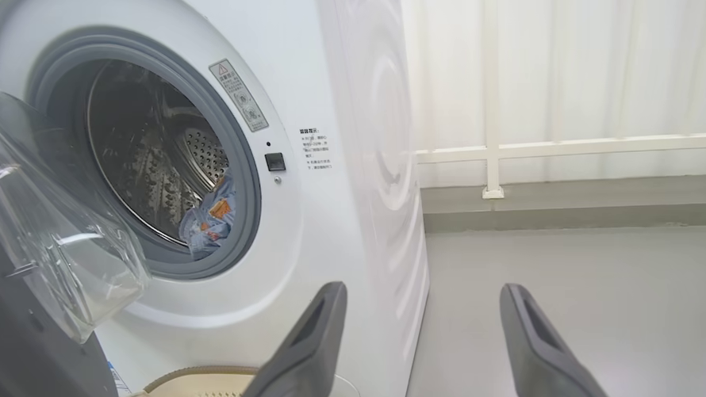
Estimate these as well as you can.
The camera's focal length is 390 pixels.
Tell me the distance from the viewpoint to point (266,248). Answer in inches. Round it. Don't use digits.
Twenty-two inches.

Determine whether the clothes at (210,220) is located at a distance greater than 10 inches from the camera.
Yep.

Which object has the greater depth, the white railing at (619,141) or the machine at (349,128)?
The white railing.

depth check: point (228,284) vs point (623,130), which is farther
Point (623,130).

I'd like to know which is nearer the camera: point (260,5) or point (428,66).
Point (260,5).

Give me the depth of point (431,226). Answer in inches. Round it. Don't use digits.
Fifty-three inches.

